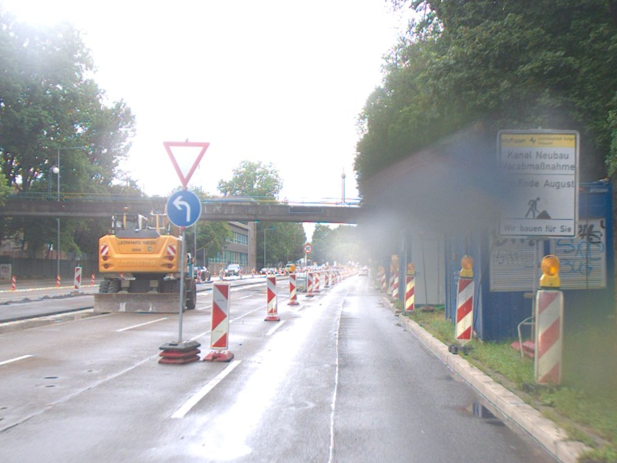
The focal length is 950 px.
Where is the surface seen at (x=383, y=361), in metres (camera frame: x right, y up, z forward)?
(1.26, -2.07, 15.87)

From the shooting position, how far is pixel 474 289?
16.4 meters

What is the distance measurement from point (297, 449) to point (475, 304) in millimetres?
10850

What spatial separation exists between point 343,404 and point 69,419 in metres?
3.08

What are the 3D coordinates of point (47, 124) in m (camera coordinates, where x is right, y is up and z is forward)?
(-20.02, 7.81, 73.89)

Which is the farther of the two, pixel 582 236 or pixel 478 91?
pixel 478 91

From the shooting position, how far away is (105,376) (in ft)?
43.4

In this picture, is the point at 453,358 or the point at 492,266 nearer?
the point at 453,358

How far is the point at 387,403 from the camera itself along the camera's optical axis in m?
11.0

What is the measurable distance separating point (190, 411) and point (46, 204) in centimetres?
6426

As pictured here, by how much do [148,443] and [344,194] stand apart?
2481 inches

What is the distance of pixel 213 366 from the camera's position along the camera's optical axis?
15138 millimetres

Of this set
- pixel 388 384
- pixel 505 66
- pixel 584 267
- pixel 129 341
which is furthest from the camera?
pixel 505 66

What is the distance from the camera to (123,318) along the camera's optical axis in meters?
27.1

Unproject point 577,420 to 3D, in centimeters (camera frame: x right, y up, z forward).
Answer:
(241, -162, 835)

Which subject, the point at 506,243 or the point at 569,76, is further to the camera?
the point at 569,76

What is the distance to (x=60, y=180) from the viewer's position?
80312 mm

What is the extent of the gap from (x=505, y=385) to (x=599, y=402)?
2.13m

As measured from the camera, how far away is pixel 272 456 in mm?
7883

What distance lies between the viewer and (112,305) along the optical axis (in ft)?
100

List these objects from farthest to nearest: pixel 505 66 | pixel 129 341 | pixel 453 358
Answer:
pixel 505 66
pixel 129 341
pixel 453 358

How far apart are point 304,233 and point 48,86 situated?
3115cm

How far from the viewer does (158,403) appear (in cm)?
1069
